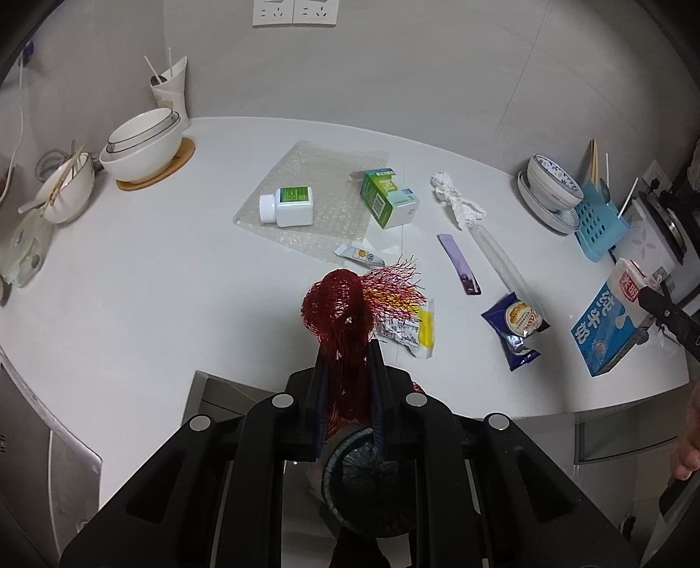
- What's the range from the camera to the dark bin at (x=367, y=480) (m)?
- About 0.639 m from the camera.
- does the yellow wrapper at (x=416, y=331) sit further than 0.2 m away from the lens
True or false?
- true
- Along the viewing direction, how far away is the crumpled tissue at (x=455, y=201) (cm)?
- The camera is 39.7 cm from the crumpled tissue at (x=455, y=201).
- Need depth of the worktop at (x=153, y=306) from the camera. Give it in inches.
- The depth is 10.4 in.
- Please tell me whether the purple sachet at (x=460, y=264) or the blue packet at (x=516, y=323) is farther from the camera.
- The purple sachet is the more distant one.
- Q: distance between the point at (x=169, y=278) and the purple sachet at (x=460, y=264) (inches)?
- I'd say 15.2 in.
